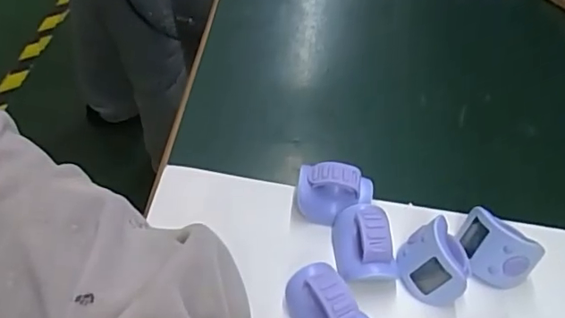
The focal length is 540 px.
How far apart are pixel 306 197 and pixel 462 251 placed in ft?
0.28

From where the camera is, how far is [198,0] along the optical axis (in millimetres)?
863

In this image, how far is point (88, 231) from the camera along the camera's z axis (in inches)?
8.35

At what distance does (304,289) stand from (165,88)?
29.98 inches

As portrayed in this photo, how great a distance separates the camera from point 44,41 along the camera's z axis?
1477 millimetres

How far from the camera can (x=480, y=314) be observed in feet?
0.91

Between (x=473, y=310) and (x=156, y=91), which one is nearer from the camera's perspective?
(x=473, y=310)

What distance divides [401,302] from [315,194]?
0.07 m

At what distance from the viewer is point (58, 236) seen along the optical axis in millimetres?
210

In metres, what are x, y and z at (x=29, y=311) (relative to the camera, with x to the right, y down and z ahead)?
(-0.093, 0.056, 0.195)

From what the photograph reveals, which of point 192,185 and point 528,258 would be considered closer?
point 528,258

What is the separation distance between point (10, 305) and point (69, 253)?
0.03m

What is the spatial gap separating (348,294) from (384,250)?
0.115ft

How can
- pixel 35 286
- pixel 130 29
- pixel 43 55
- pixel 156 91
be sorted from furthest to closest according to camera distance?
pixel 43 55 → pixel 156 91 → pixel 130 29 → pixel 35 286

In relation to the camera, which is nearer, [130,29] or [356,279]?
[356,279]

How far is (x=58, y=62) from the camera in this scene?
4.932 ft

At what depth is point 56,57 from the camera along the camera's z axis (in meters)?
1.50

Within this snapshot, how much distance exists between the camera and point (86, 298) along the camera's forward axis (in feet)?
0.60

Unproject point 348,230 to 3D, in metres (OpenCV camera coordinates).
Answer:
(0.034, 0.038, 0.283)

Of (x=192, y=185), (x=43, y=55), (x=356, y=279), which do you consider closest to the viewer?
(x=356, y=279)

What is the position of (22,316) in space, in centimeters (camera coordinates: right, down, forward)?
(-9.6, 5.8, 19.5)

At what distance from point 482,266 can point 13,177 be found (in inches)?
9.13

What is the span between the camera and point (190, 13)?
88.7 centimetres
